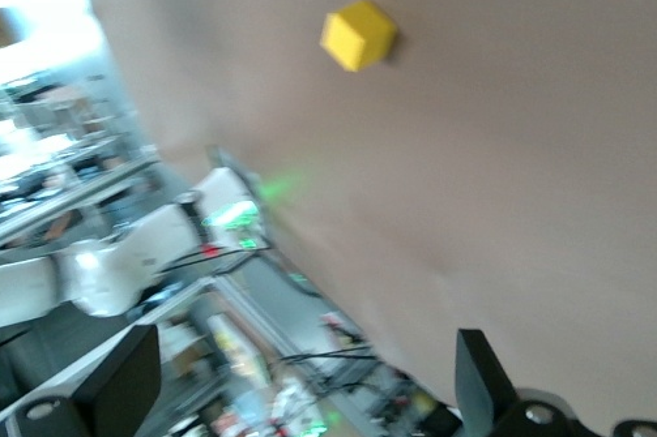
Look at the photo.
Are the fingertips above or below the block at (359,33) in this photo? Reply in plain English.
In the photo, the fingertips are below the block at (359,33).

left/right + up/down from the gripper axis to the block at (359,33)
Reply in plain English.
Shift 2.8cm right and 14.4cm up.

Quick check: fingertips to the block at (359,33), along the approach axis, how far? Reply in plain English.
Approximately 38.0cm.

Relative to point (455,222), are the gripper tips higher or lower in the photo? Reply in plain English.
In the photo, the gripper tips appear lower than point (455,222).

